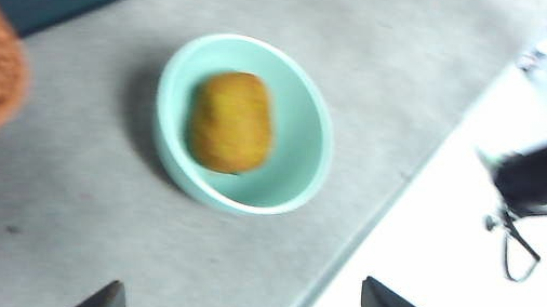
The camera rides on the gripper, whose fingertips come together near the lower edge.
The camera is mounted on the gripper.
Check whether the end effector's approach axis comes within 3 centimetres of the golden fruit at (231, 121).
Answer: Yes
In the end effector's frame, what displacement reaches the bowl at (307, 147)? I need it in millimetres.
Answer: Right by 42 millimetres; down by 29 millimetres; forward by 216 millimetres
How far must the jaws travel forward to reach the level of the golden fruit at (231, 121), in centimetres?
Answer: 20.3 centimetres
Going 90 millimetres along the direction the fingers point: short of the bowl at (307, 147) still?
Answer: Yes
